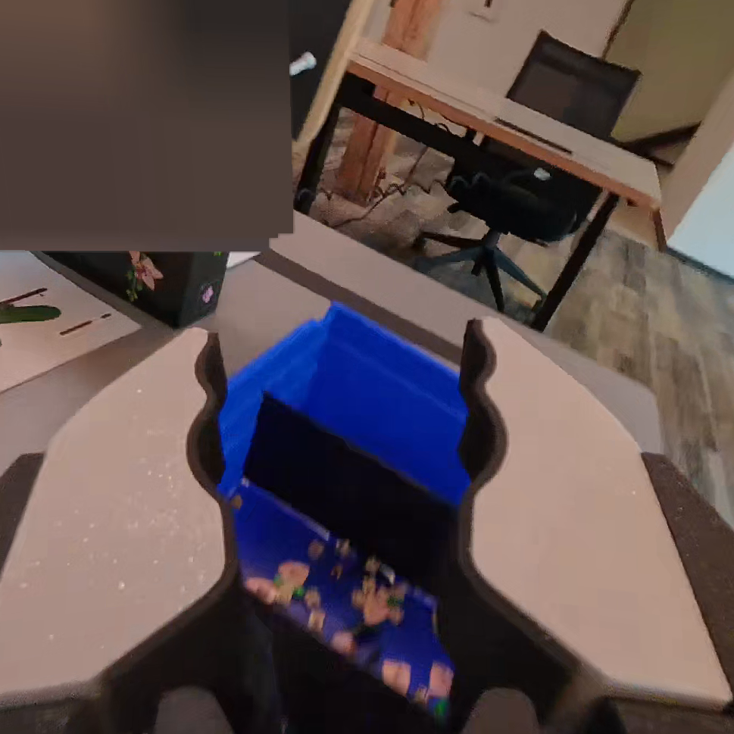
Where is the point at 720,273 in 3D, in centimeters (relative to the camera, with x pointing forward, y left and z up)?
(446.7, -253.3, 66.5)

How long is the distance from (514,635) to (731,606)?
1.00 inches

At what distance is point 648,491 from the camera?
85mm

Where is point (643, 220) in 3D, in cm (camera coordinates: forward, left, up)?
(505.4, -224.1, 118.5)

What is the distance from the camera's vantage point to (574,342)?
2643mm

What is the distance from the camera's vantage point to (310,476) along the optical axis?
0.379 metres

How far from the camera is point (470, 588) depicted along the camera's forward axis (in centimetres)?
7.1

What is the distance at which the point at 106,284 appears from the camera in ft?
1.801

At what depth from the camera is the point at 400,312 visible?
0.725 metres

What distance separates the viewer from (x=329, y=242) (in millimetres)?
822

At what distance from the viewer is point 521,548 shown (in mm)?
76

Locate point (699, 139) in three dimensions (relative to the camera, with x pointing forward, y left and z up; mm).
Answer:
(4969, -2639, 1805)

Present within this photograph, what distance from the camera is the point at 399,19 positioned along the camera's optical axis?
2709 millimetres

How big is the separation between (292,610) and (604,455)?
0.292 meters
